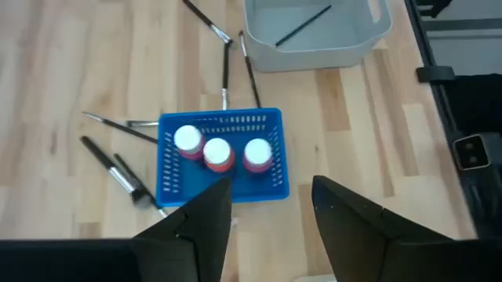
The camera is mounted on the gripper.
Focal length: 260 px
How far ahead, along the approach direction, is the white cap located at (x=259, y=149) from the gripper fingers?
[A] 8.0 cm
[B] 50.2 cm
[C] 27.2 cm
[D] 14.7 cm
[D] 14.7 cm
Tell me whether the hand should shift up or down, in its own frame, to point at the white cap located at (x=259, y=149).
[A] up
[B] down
[B] down
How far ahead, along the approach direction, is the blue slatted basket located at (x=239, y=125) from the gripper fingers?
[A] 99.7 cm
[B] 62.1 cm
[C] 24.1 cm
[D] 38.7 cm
[C] 24.1 cm
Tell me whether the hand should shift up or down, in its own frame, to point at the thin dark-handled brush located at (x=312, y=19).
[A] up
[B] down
[A] up
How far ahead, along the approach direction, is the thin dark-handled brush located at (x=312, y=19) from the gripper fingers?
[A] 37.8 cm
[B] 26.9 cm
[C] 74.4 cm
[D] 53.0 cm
[A] 37.8 cm
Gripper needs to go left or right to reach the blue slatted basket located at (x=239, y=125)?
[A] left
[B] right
[A] left
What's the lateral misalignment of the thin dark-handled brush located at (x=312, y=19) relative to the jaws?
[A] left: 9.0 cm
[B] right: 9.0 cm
[B] right: 9.0 cm
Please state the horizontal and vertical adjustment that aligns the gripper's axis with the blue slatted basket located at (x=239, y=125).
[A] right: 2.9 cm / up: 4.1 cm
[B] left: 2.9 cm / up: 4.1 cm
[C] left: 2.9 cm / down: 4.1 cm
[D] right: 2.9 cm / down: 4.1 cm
[C] left: 2.9 cm / down: 4.1 cm
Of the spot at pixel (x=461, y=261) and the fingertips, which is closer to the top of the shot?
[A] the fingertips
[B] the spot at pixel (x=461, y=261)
[A] the fingertips
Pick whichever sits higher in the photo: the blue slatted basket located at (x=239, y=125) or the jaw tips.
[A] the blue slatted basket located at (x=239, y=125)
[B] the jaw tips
[A] the blue slatted basket located at (x=239, y=125)
